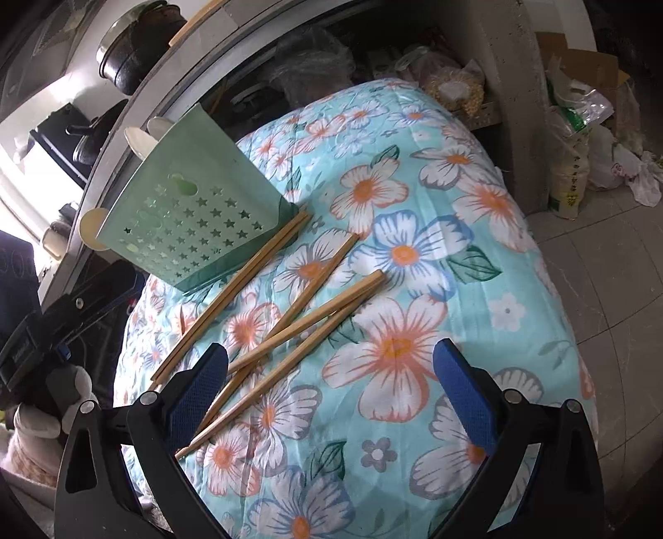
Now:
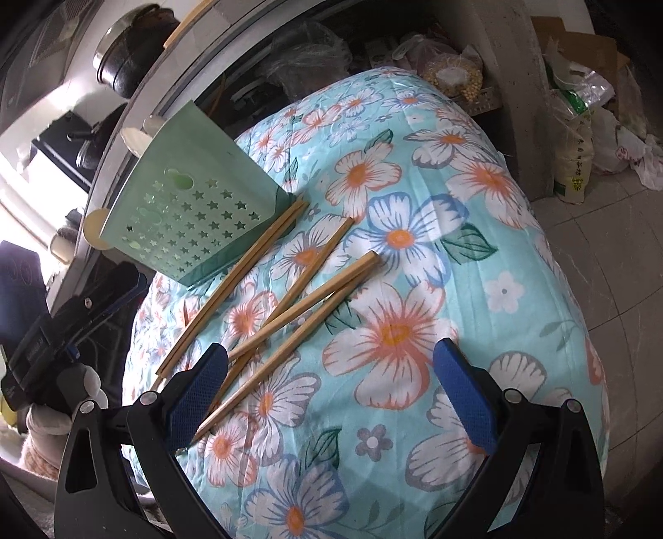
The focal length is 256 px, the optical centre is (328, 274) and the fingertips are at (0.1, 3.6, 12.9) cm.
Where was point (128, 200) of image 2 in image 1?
[128, 202]
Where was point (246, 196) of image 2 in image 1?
[250, 205]
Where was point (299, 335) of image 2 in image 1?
[303, 349]
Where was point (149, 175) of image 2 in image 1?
[152, 179]
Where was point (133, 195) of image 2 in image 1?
[134, 198]
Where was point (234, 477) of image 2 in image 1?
[236, 487]
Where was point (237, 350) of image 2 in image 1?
[237, 362]
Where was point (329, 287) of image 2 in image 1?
[335, 304]
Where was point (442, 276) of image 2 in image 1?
[446, 293]
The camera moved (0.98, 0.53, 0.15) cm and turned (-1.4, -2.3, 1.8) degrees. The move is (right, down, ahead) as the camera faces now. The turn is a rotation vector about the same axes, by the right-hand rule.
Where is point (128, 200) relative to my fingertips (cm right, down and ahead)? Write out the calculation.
Match in image 1: (128, 202)
Lens distortion: too large to triangulate
Depth ≈ 16.8 cm
Right of the camera ≈ -17.7 cm
Down from the camera ≈ -6.5 cm
From the fingertips = (right, down, depth) - fingertips = (-17.7, -6.5, 16.8) - (0.1, 3.6, 12.9) = (-17.8, -10.1, 3.9) cm
Between the fingers? no
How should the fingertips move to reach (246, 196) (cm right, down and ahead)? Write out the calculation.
Match in image 1: (250, 205)
Lens distortion: too large to triangulate
Depth ≈ 19.2 cm
Right of the camera ≈ -6.6 cm
Down from the camera ≈ -6.3 cm
From the fingertips = (right, down, depth) - fingertips = (-6.6, -6.3, 19.2) - (0.1, 3.6, 12.9) = (-6.7, -9.9, 6.3) cm
Between the fingers? no
